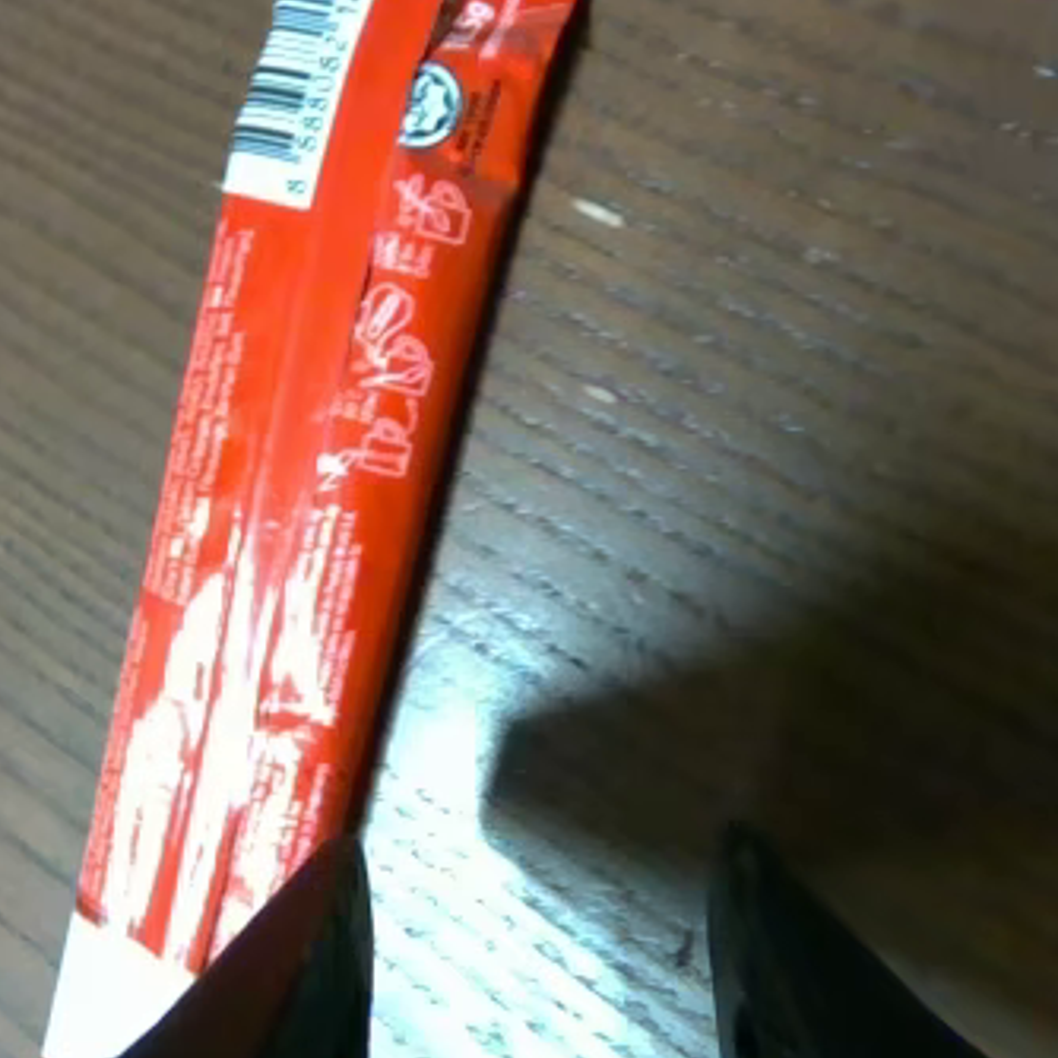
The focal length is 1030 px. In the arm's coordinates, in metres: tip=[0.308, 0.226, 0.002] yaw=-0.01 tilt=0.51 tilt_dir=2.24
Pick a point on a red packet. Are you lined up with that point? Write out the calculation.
Red packet: at (381, 140)
Spot straight below the gripper: (563, 866)
Error right in the picture: about -0.015 m
Error up in the picture: about 0.073 m
Picture right, in the arm's axes = (cos(yaw), sin(yaw)) = (cos(-0.01), sin(-0.01)) = (1.000, -0.010)
Picture up, in the arm's axes = (-sin(yaw), cos(yaw)) = (0.010, 1.000)
Move = error right * picture right + error up * picture up = -0.015 * (1.000, -0.010) + 0.073 * (0.010, 1.000) = (-0.014, 0.073) m
Goal = tip + move = (0.308, 0.226) + (-0.014, 0.073) = (0.294, 0.299) m
Length of the move = sqrt((-0.014)^2 + 0.073^2) = 0.074 m
Lined up (within 0.02 m)? 0.074 >= 0.02, so no
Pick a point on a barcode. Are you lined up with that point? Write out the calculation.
Barcode: at (283, 93)
Spot straight below the gripper: (563, 866)
Error right in the picture: about -0.026 m
Error up in the picture: about 0.080 m
Picture right, in the arm's axes = (cos(yaw), sin(yaw)) = (cos(-0.01), sin(-0.01)) = (1.000, -0.010)
Picture up, in the arm's axes = (-sin(yaw), cos(yaw)) = (0.010, 1.000)
Move = error right * picture right + error up * picture up = -0.026 * (1.000, -0.010) + 0.080 * (0.010, 1.000) = (-0.025, 0.080) m
Goal = tip + move = (0.308, 0.226) + (-0.025, 0.080) = (0.283, 0.306) m
Length of the move = sqrt((-0.025)^2 + 0.080^2) = 0.084 m
Lined up (within 0.02 m)? 0.084 >= 0.02, so no
